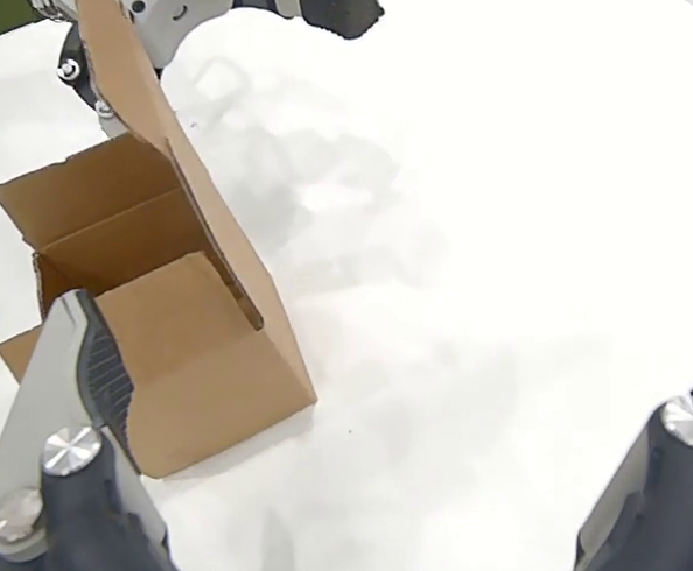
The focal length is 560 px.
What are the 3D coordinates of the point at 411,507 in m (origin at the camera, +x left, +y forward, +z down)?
(-0.025, 0.235, 0.093)

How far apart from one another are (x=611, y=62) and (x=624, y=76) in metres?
0.015

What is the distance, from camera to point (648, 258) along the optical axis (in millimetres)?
267

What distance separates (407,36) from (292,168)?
138 millimetres

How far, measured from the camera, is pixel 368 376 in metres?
0.269

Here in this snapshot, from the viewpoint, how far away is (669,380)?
0.774ft

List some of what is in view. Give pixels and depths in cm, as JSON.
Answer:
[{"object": "carton", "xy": [204, 350], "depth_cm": 20.9}]

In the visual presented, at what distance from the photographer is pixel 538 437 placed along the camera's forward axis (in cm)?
23.8

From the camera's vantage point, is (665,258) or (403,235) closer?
(665,258)

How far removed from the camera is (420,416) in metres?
0.254

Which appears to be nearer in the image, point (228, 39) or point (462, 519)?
point (462, 519)

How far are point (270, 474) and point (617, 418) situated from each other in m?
0.155

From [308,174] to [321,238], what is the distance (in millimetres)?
50

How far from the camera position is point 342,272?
303mm

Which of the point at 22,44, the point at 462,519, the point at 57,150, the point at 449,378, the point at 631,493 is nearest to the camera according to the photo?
the point at 631,493

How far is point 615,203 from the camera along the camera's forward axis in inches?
11.30

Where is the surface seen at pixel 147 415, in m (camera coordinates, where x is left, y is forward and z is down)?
(0.078, 0.224, 0.050)

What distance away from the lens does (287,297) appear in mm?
302
